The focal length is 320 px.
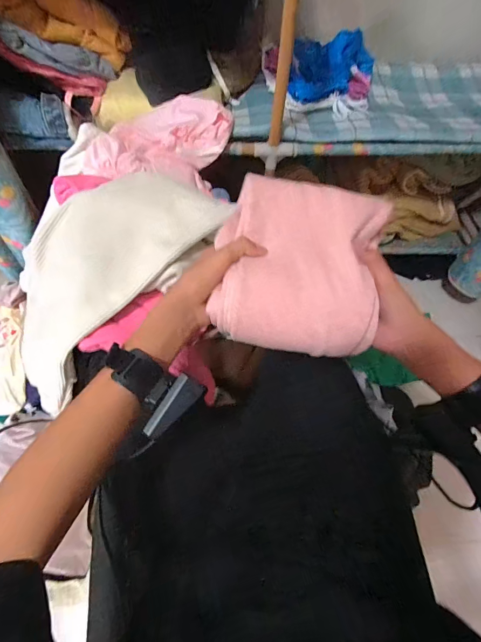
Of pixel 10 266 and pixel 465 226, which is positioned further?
pixel 465 226

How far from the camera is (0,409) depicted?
0.839 m

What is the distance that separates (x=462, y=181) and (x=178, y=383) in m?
1.223

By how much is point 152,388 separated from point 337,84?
89.2 cm

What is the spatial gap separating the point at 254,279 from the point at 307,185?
0.442ft

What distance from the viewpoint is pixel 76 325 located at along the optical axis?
542 mm

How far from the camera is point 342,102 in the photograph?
80.1cm

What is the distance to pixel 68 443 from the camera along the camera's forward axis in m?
0.272

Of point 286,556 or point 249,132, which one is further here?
point 249,132

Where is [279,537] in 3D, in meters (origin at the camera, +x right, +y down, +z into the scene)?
(0.044, 0.248, 0.371)

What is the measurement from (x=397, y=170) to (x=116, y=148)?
32.44 inches

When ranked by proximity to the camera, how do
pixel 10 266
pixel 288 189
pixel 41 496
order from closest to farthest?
pixel 41 496 → pixel 288 189 → pixel 10 266

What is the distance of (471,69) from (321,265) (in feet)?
3.554

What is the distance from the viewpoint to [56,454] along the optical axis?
26.7 centimetres

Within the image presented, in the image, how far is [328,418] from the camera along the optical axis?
1.486 ft

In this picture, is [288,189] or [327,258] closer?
[327,258]

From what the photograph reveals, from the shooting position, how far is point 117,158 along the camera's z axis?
2.138ft

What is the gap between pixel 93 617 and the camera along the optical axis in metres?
0.427

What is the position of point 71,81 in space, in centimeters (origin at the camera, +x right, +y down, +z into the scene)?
(-35.4, -50.4, 68.0)

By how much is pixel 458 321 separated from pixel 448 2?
112.1cm

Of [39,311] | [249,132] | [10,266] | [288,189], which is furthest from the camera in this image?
[10,266]

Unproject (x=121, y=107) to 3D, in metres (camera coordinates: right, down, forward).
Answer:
(-0.262, -0.471, 0.713)

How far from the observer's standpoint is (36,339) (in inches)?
24.03
